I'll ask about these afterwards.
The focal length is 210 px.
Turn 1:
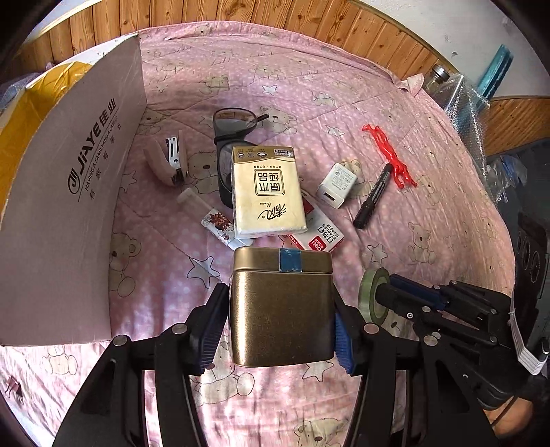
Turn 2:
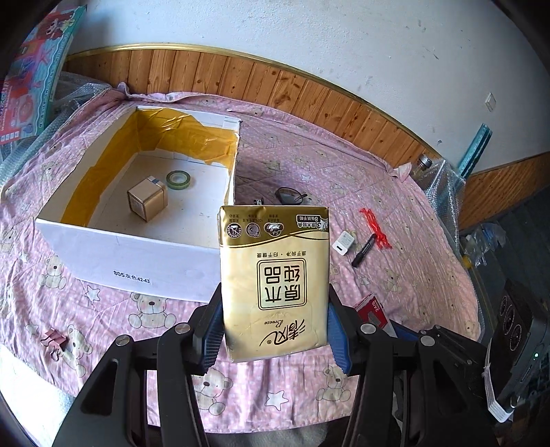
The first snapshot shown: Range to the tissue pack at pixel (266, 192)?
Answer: Estimated at 16.1 centimeters.
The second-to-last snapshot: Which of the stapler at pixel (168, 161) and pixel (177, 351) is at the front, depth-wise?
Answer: Pretty sure it's pixel (177, 351).
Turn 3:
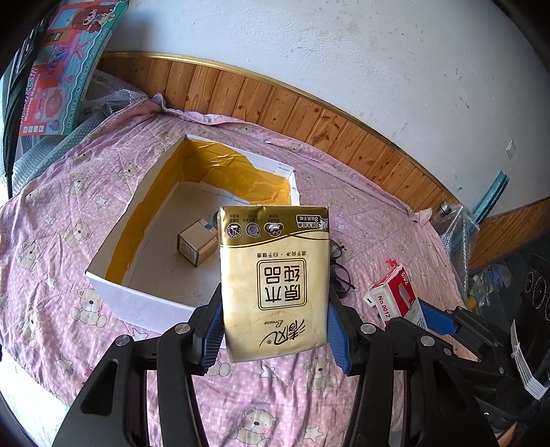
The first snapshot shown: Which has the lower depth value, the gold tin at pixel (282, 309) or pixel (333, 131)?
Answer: The gold tin at pixel (282, 309) is closer to the camera.
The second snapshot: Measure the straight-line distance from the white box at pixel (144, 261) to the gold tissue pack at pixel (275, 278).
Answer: About 15.1 centimeters.
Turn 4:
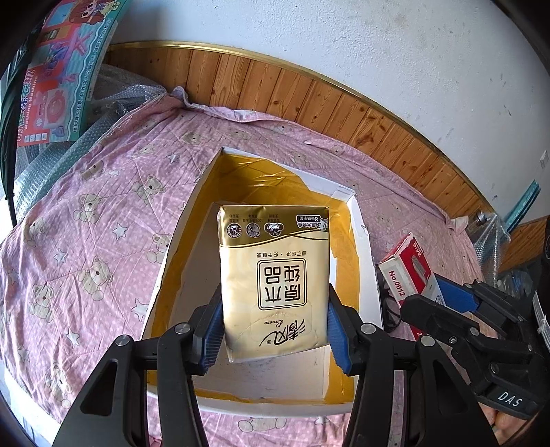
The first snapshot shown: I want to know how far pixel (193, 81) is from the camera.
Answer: I'd say 26.4 centimeters.
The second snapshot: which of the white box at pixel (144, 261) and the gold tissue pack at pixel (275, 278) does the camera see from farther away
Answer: Farther: the white box
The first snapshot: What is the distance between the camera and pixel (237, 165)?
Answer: Looks like 16.1 centimeters.
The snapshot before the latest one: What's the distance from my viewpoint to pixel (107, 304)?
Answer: Depth: 17.5 centimeters.
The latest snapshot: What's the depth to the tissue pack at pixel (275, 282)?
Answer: It's about 9.2 centimeters away.
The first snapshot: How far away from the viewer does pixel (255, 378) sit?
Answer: 14.0 centimeters, roughly.
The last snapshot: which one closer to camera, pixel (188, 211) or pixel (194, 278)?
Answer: That would be pixel (188, 211).
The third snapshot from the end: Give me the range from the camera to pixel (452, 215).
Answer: 74.6 centimeters, roughly.
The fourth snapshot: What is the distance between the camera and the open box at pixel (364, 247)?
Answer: 26.0 centimeters from the camera.
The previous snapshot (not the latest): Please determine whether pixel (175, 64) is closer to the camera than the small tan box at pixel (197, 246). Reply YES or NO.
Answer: NO
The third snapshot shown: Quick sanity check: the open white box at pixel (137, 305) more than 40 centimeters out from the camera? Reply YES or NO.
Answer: NO
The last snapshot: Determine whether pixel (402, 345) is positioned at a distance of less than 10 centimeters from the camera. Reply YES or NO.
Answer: YES
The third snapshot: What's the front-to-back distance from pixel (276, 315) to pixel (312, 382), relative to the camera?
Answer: I'd say 16.5 centimeters.
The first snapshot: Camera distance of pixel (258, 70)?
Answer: Somewhere near 31.6 centimeters.
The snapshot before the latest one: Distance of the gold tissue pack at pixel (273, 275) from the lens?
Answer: The depth is 9.1 centimeters.
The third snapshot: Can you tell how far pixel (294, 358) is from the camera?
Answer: Maybe 27.5 centimeters.
